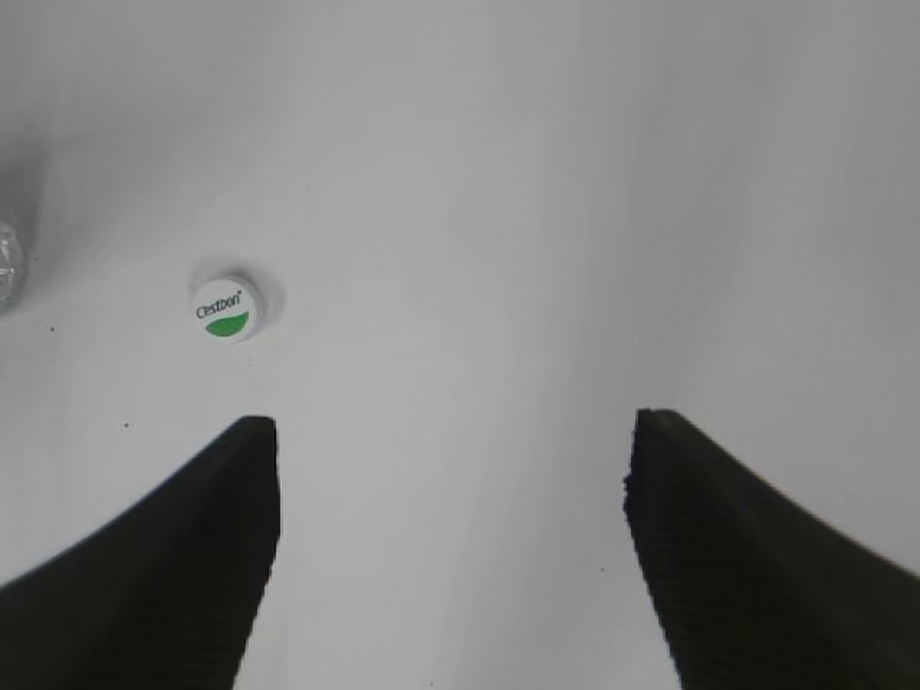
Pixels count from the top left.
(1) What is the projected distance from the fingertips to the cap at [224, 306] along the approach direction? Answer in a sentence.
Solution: Only counting the approach direction, the cap at [224, 306] is forward of the fingertip plane by 198 millimetres.
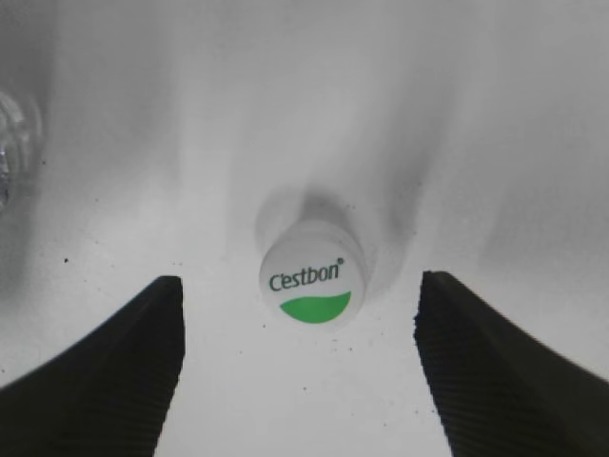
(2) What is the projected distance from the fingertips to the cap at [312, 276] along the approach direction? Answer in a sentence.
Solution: Only counting the approach direction, the cap at [312, 276] is forward of the fingertip plane by 10 millimetres.
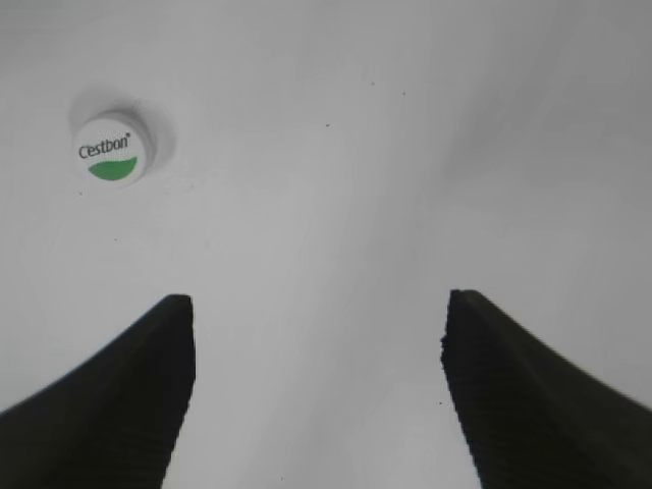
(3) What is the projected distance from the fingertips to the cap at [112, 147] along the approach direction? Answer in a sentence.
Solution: Only counting the approach direction, the cap at [112, 147] is forward of the fingertip plane by 108 millimetres.
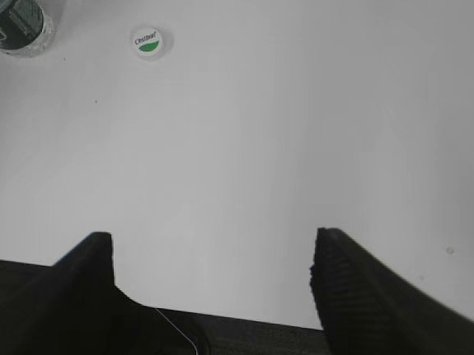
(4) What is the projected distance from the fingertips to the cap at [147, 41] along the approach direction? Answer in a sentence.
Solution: Only counting the approach direction, the cap at [147, 41] is forward of the fingertip plane by 321 millimetres.
